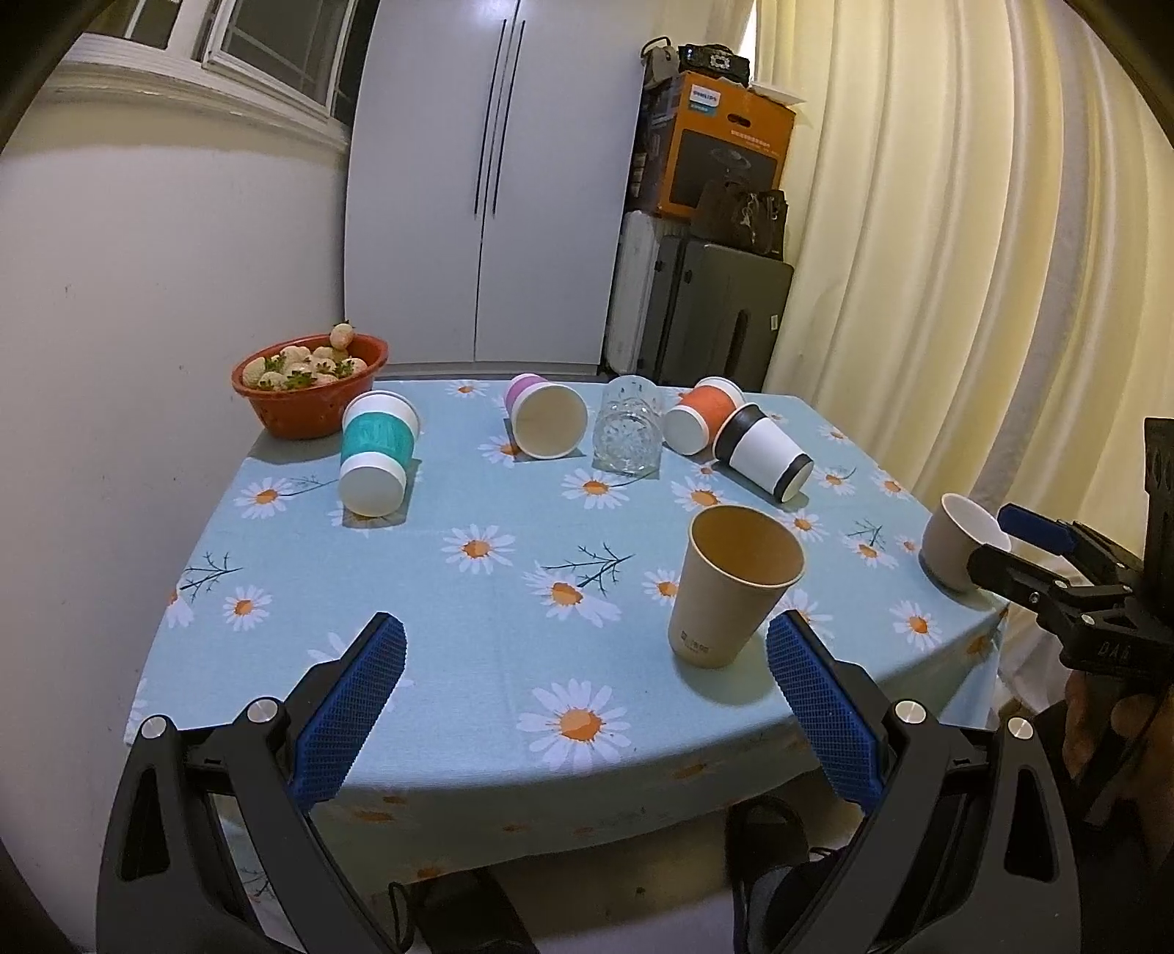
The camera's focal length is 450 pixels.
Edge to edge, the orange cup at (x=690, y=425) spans 5.2 centimetres.
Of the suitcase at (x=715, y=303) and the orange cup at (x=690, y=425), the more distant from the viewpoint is the suitcase.
